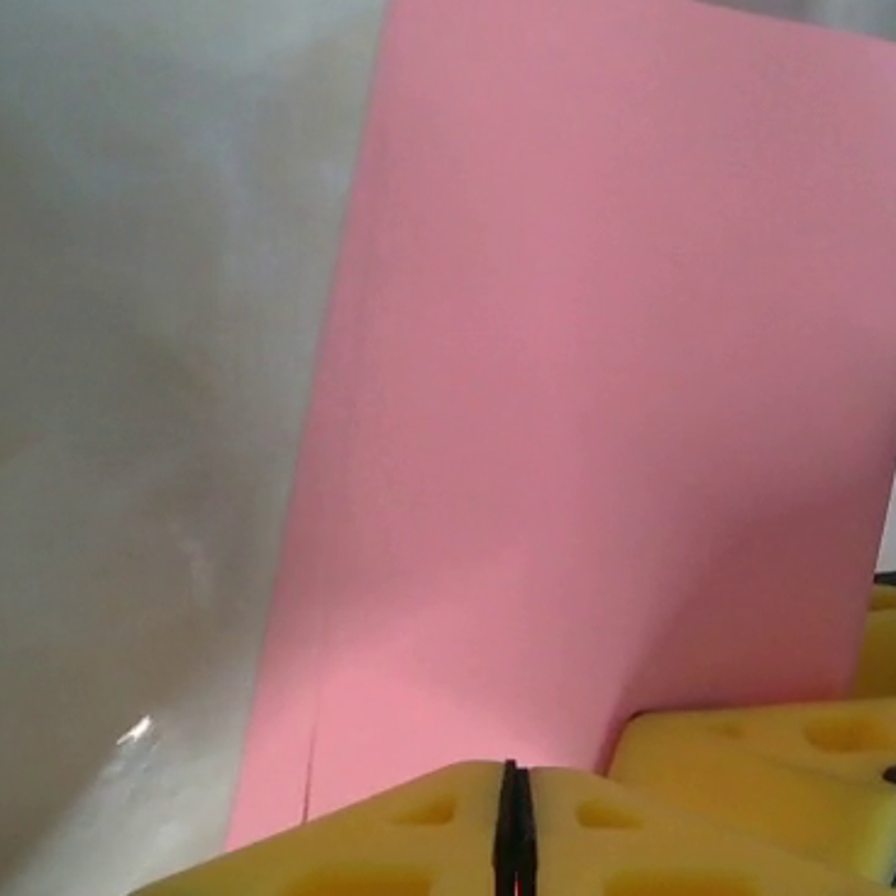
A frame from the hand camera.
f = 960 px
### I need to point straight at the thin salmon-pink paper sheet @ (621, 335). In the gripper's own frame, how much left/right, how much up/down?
1.3 cm to the right, then 3.2 cm up

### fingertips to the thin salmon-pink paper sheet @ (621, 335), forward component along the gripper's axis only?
5.0 cm

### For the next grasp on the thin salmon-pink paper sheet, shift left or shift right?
right

